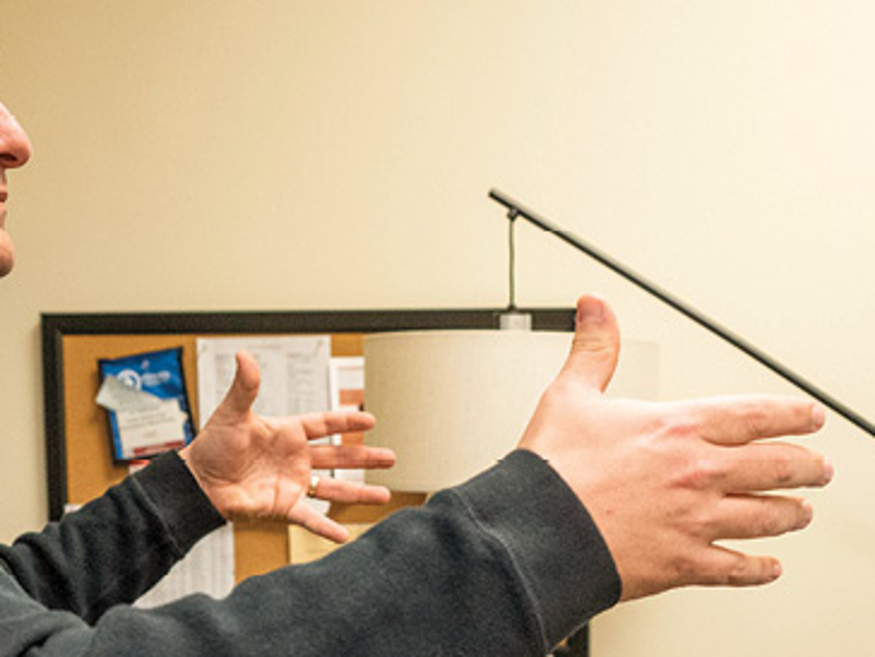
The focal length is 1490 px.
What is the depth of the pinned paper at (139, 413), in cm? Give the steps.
Edge pixels: (134, 354), (152, 457)
Physical size ≈ 17.9 cm
Apparent size = √((152 − 134)² + (457 − 354)²) = 105 px
Distance = focal length × physical size ÷ apparent size = 1490 × 17.9 ÷ 105 = 254.0 cm
